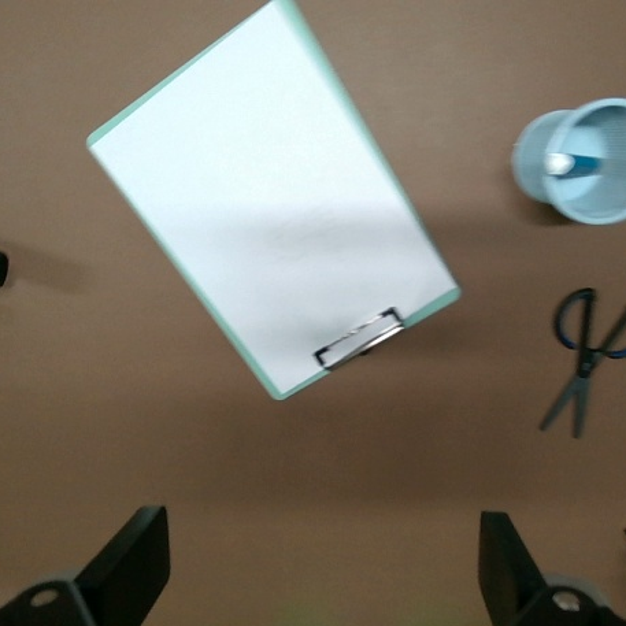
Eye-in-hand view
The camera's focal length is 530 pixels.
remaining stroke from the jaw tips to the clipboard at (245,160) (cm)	34.5
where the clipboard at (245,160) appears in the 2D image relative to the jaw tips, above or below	above
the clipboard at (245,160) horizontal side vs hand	left
